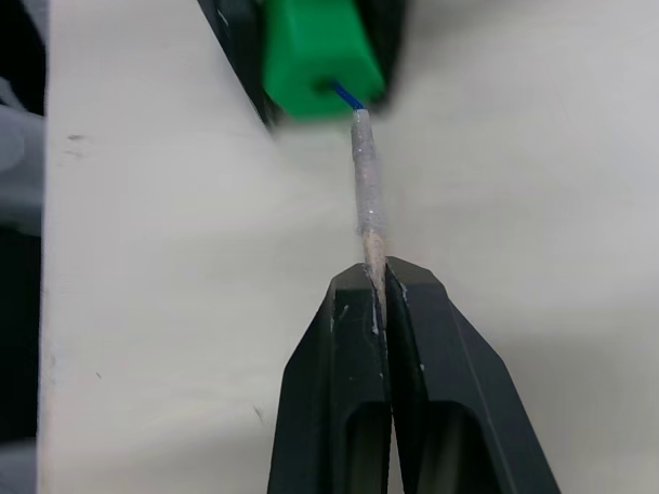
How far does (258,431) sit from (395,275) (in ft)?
0.157

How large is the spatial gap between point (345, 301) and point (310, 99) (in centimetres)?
6.7

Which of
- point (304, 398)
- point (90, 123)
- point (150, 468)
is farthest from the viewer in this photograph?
point (90, 123)

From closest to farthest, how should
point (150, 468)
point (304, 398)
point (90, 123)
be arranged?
point (304, 398) < point (150, 468) < point (90, 123)

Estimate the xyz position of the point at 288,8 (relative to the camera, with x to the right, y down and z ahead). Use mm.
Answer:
(-11, -62, 108)

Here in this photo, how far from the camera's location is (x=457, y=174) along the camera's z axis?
0.372ft

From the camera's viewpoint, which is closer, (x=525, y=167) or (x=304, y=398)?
(x=304, y=398)

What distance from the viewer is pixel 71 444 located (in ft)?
0.320

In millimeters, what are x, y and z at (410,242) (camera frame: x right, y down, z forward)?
(21, -1, 107)

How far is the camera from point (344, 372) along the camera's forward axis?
0.061 metres

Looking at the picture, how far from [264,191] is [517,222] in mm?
67

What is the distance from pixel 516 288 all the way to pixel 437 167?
0.038 meters

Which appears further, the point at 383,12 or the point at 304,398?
the point at 383,12

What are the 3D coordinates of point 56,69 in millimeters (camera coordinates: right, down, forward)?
(-90, -58, 139)

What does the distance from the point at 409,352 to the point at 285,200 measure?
0.062m

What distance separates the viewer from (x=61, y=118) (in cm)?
13.1

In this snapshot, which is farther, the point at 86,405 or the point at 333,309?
the point at 86,405

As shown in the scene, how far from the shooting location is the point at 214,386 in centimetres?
10.0

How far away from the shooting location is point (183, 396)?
10.0 centimetres

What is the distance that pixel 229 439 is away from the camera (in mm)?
96

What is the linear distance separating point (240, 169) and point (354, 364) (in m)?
0.075

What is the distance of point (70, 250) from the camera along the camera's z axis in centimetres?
11.6

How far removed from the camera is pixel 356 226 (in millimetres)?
111
